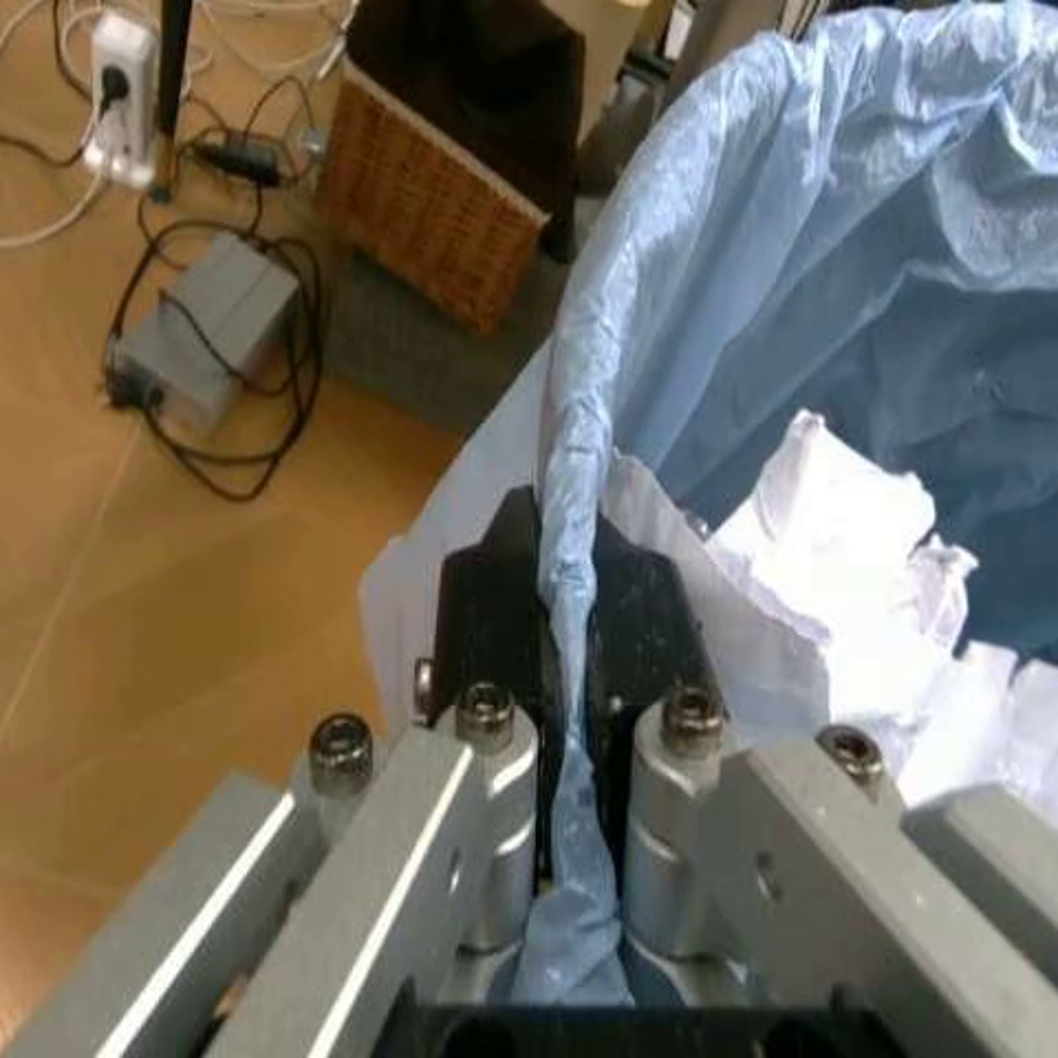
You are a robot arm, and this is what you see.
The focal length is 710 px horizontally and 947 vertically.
> What's the actual width across the wicker basket? In cm, please. Use a full sentence.
The wicker basket is approximately 17.2 centimetres in width.
